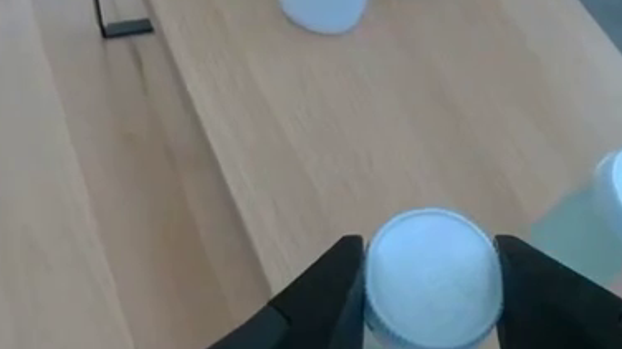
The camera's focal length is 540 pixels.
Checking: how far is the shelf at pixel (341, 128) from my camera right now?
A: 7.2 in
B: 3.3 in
A
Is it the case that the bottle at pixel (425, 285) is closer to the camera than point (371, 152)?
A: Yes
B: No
A
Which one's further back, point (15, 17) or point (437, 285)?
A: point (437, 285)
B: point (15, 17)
B
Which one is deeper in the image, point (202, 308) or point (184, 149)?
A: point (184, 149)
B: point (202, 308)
A
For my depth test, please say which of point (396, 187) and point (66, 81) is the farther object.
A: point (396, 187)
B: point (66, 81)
B
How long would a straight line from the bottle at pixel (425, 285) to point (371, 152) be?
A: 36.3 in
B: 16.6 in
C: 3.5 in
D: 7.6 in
C
